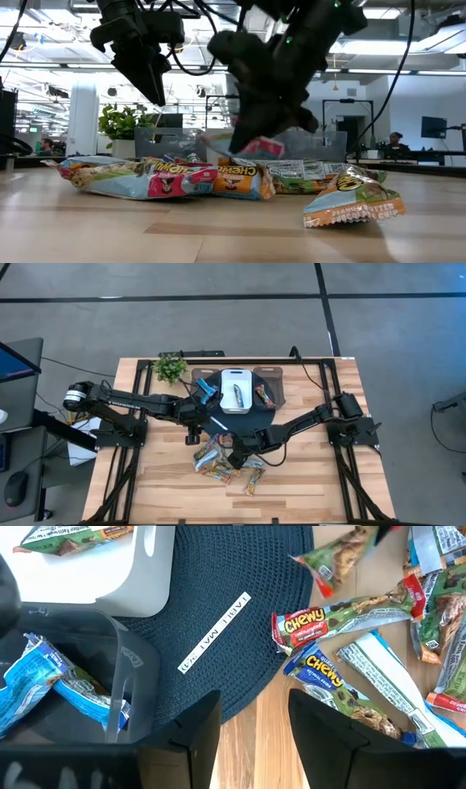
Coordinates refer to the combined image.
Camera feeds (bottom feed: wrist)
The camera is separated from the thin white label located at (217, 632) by 22.5 centimeters.
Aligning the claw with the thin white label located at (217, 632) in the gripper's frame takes 2.7 centimeters left and 0.3 centimeters up.
